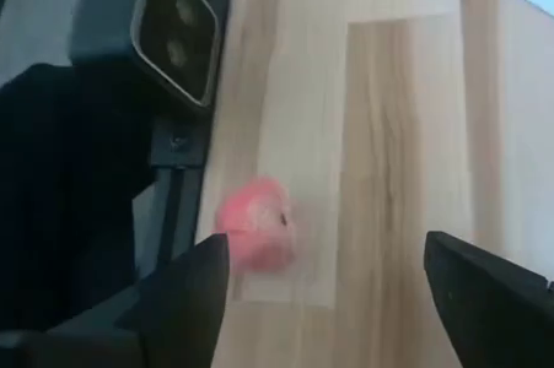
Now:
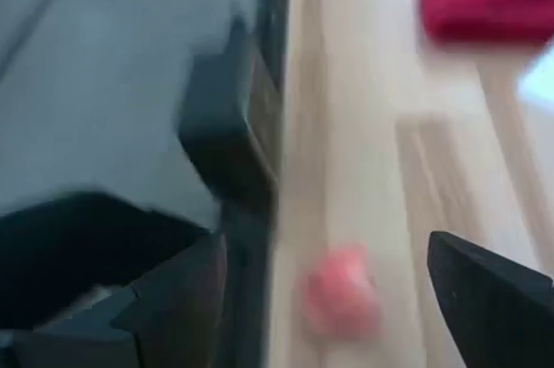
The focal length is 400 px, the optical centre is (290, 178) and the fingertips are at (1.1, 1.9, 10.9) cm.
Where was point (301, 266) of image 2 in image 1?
[229, 195]
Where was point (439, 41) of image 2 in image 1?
out of view
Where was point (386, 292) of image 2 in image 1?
[306, 225]
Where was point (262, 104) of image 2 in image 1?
[175, 17]
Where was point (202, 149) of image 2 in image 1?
[96, 74]
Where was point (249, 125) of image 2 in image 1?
[143, 54]
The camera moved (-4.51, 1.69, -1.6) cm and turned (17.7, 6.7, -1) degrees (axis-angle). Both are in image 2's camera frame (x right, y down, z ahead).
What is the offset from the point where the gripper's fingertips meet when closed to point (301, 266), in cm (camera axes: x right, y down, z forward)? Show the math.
In image 1: (229, 195)
Lens distortion: small
Corrected for the turn = (229, 195) rotated by (-17.7, -6.7, 1) degrees = (173, 325)
Shift in x = 173 - 301 = -128 px
Pixels from centre = 173 - 290 = -117 px
Depth = (focal length * move right - pixels from centre * move ahead) / shift = (400 * (-4.51) - (-117) * (-1.6)) / (-128) = (-1804 - 187.2) / (-128) = -1991.2 / (-128) = 15.6 cm
Right of the camera = (x - centre x) * depth / focal length = (301 - 290) * 15.6 / 400 = 0.4 cm
Down from the camera = (y - centre y) * depth / focal length = (266 - 178) * 15.6 / 400 = 3.4 cm
From the fingertips = (right, down, depth) - fingertips = (0.4, 3.4, 15.6) - (1.1, 1.9, 10.9) = (-0.7, 1.5, 4.7) cm
Between the fingers? no
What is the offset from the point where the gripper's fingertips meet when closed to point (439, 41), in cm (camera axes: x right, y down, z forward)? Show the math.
In image 1: out of view, so can't triangulate
Depth by eye: about 20.8 cm
Right of the camera = (x - centre x) * depth / focal length = (439 - 290) * 20.8 / 400 = 7.7 cm
Down from the camera = (y - centre y) * depth / focal length = (41 - 178) * 20.8 / 400 = -7.1 cm
From the fingertips = (right, down, depth) - fingertips = (7.7, -7.1, 20.8) - (1.1, 1.9, 10.9) = (6.6, -9.0, 9.9) cm
Between the fingers? no
